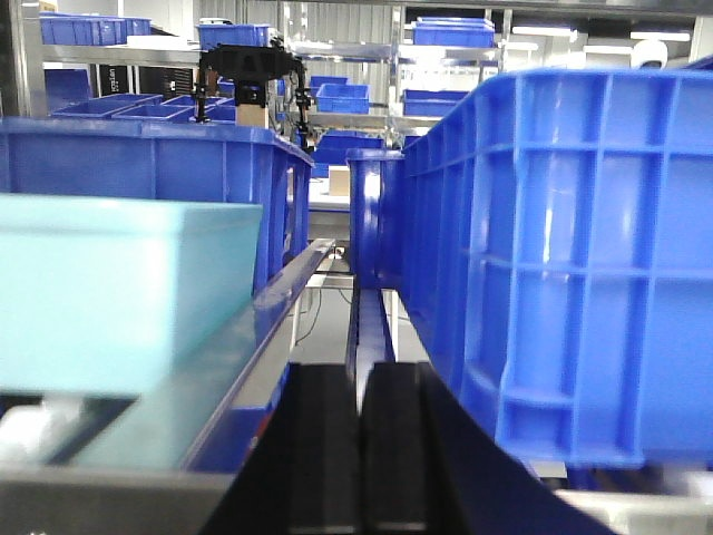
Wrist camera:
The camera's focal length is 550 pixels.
Query: Estimate the true distance between the point at (124, 280) and the point at (505, 240).
Result: roughly 19.2 centimeters
Query: depth of the point at (505, 240)
Result: roughly 26.1 centimeters
Query: So how much further back is the point at (21, 320) than the point at (310, 465), then?
Result: roughly 20.7 centimeters
Query: checking depth order, the point at (519, 192) or the point at (124, 280) nearer the camera?
Result: the point at (519, 192)
Query: Between the point at (486, 161) and the point at (624, 69), what's closest to the camera?
Result: the point at (624, 69)
Query: Kindly provide the distance between the point at (310, 465) and the point at (624, 69).
Result: roughly 23.1 centimeters
